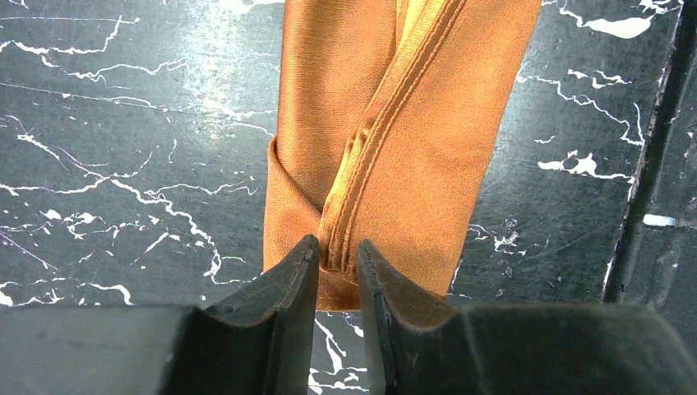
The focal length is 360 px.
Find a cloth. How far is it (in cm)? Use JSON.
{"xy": [400, 66], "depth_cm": 14.8}
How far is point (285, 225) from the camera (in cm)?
17.0
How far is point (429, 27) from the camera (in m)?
0.14
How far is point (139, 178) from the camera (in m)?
0.20
